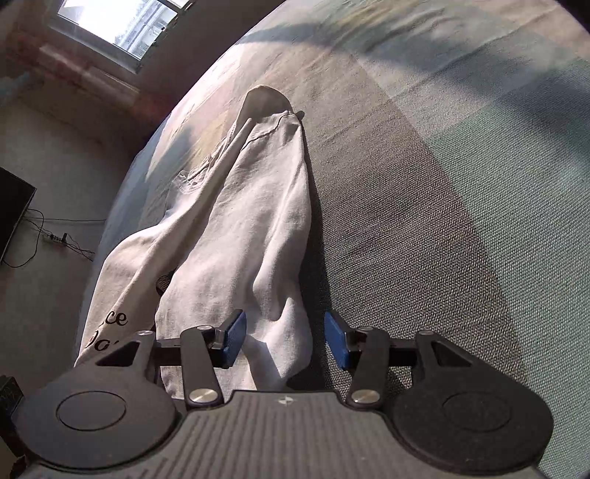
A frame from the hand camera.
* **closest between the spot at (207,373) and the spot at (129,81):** The spot at (207,373).
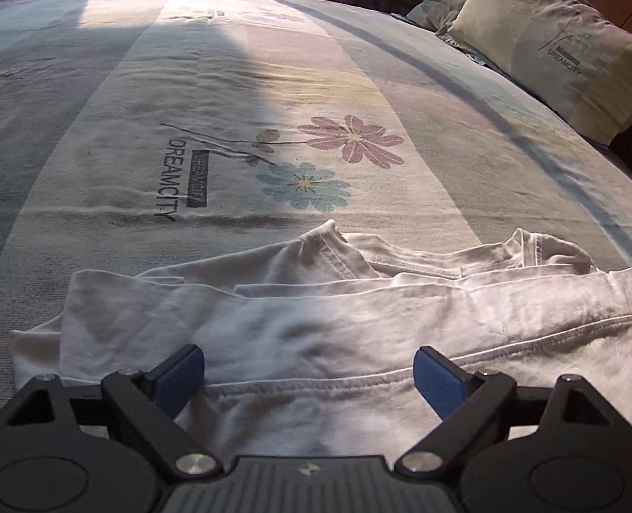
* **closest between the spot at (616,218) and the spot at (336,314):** The spot at (336,314).
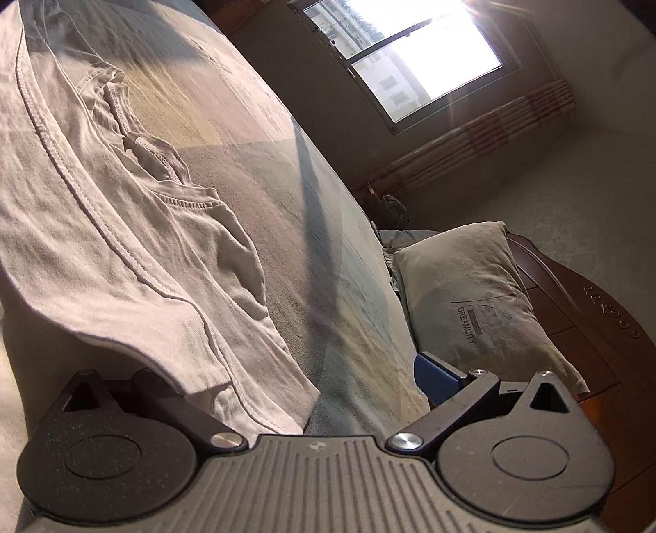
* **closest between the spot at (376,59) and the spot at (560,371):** The spot at (560,371).
